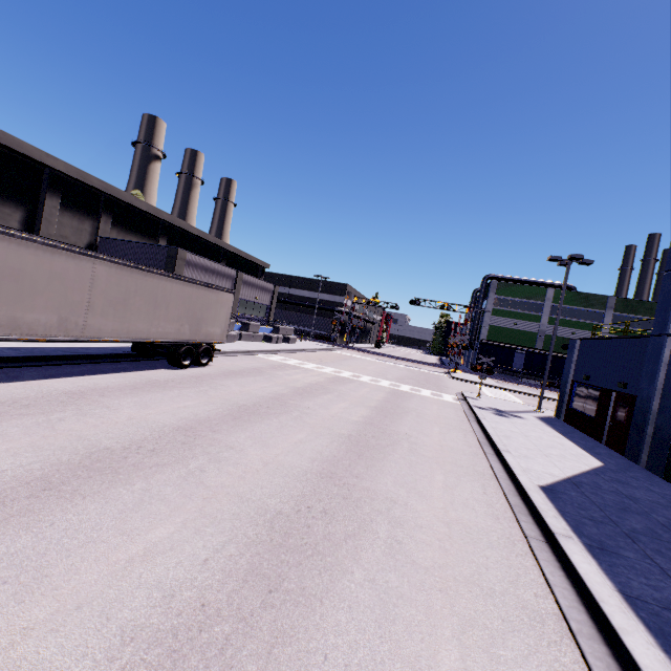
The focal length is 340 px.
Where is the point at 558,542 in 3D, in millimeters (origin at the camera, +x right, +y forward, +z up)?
(3834, 5773, -3563)

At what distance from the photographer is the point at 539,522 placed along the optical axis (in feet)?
22.0

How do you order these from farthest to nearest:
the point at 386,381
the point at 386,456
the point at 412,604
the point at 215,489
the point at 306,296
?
the point at 306,296
the point at 386,381
the point at 386,456
the point at 215,489
the point at 412,604

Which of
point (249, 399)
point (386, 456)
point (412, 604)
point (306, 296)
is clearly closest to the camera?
point (412, 604)

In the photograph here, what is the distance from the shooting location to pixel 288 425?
10117mm

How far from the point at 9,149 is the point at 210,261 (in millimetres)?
13381

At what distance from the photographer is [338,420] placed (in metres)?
11.6

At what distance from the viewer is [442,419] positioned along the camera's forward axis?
1500 cm

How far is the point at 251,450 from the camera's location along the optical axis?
25.5ft

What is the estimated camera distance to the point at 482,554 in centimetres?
545

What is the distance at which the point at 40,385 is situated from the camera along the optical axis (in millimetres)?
9422

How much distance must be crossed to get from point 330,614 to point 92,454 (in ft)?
17.0

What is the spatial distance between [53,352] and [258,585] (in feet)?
42.4

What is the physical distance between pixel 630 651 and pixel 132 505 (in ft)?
21.2

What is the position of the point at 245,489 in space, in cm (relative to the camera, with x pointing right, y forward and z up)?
(-161, 604, -277)

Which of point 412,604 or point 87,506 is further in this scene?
point 87,506

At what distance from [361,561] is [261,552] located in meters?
1.40

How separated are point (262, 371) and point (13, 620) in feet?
50.7

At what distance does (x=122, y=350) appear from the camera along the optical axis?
15.3m

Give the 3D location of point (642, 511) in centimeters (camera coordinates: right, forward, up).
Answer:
(725, 793, -415)

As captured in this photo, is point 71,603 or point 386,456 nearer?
point 71,603

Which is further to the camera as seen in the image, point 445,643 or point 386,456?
point 386,456

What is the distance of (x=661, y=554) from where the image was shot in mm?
6035
